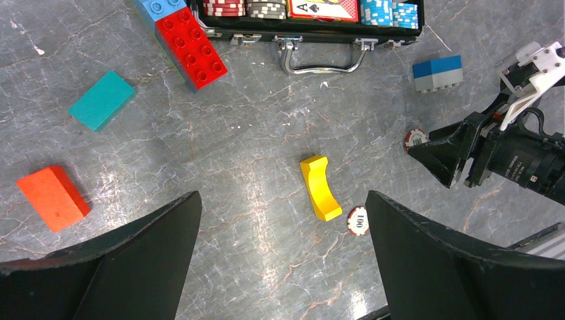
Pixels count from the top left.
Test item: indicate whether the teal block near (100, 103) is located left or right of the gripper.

left

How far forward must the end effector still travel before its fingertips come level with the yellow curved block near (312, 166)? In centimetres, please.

approx. 12.9 cm

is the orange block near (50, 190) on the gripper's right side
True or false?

false

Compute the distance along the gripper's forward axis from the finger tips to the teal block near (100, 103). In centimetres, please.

approx. 11.5 cm

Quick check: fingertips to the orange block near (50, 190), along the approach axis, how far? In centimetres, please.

approx. 5.1 cm

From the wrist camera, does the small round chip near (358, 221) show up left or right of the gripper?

right

